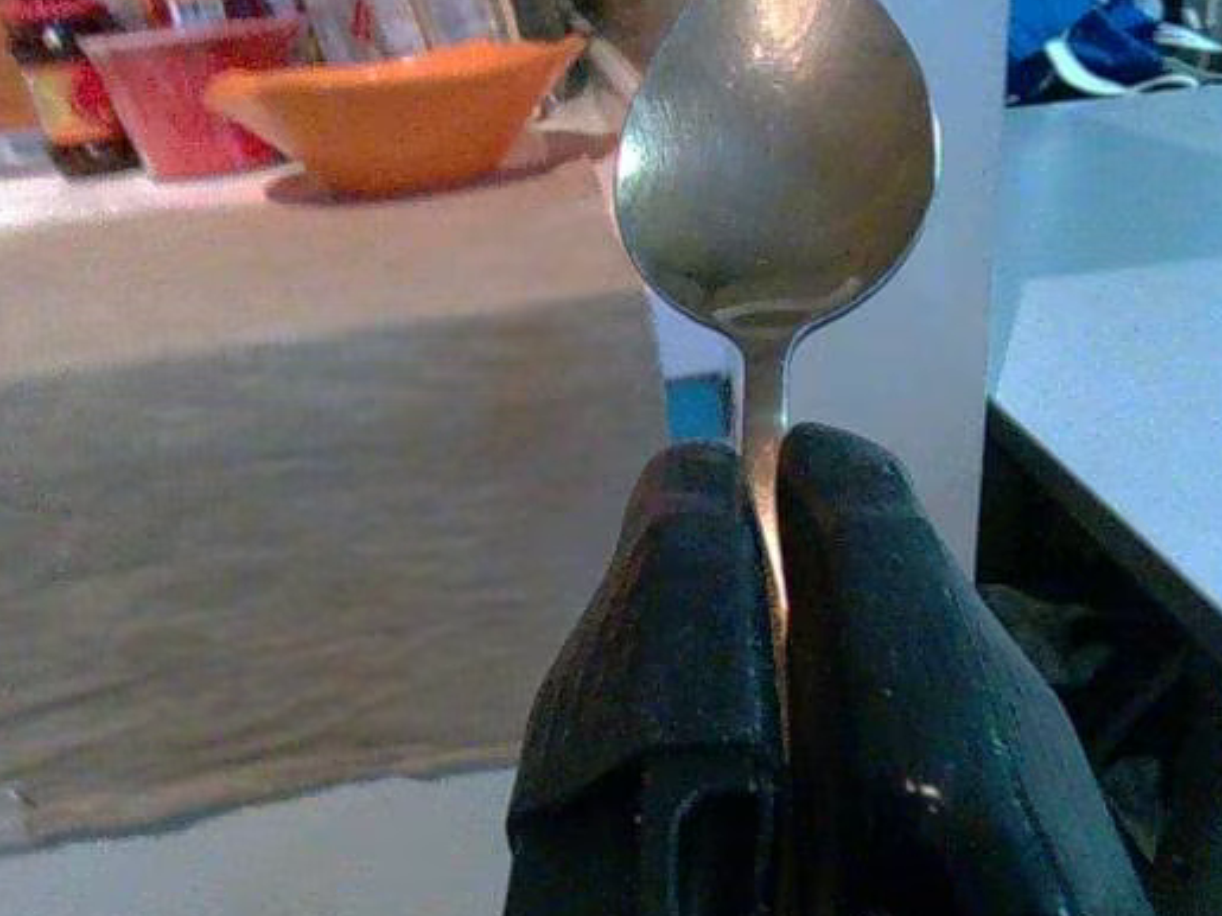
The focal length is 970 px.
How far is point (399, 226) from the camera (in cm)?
41.2
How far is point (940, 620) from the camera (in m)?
0.07
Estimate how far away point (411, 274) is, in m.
0.34
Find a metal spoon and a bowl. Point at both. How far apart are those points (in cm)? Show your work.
Metal spoon: pixel (777, 167), depth: about 12.0 cm
Bowl: pixel (153, 72), depth: about 53.4 cm
Offset across the image: about 34.5 cm
Depth offset = 53.4 - 12.0 = 41.4 cm
Total distance = sqrt(offset across the image^2 + depth offset^2) = sqrt(34.5^2 + 41.4^2) = 53.9 cm
